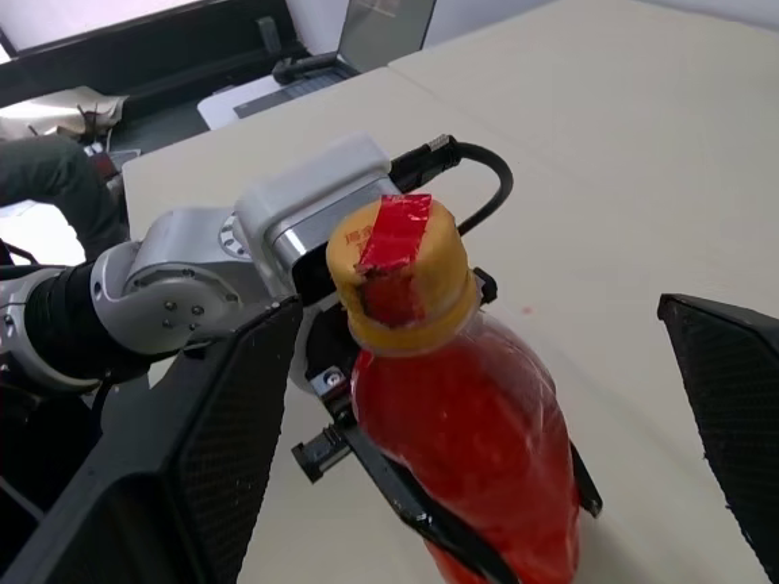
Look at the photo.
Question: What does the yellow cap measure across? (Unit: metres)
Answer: 0.026m

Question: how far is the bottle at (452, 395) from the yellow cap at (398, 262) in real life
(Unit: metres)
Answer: 0.040m

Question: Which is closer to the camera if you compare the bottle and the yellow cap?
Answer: the yellow cap

